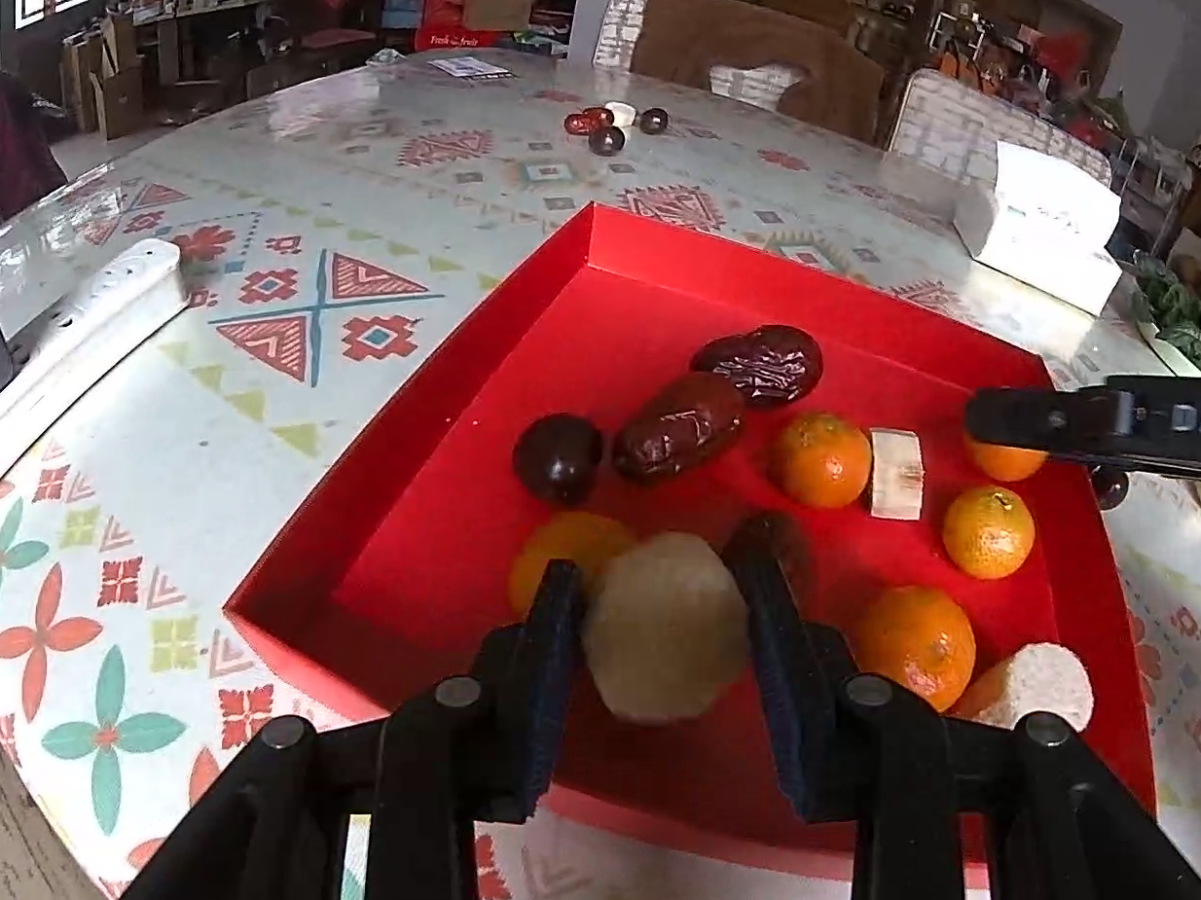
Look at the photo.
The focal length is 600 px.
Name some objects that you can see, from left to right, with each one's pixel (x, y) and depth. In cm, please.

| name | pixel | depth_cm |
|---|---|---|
| red tray | [389, 578] | 14.9 |
| dark round fruit | [557, 458] | 16.8 |
| small orange fruit | [590, 541] | 13.6 |
| dark round fruit | [605, 141] | 41.7 |
| dried red date | [696, 417] | 18.6 |
| dried red date | [771, 366] | 21.6 |
| small orange fruit | [819, 460] | 18.4 |
| small orange fruit | [921, 639] | 13.2 |
| small orange fruit | [988, 532] | 17.3 |
| white tissue box | [1043, 255] | 40.9 |
| white cylindrical food piece | [1051, 678] | 12.7 |
| white tissue box | [1058, 194] | 40.6 |

